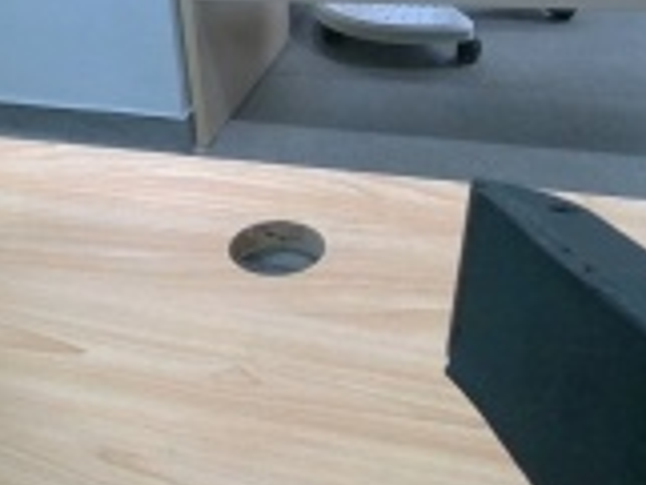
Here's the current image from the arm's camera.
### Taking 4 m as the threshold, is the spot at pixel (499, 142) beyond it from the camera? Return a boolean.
False

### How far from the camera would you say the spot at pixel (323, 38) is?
2.24 m.

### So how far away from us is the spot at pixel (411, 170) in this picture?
1.71 m.

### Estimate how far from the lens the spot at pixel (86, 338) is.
0.41 m.

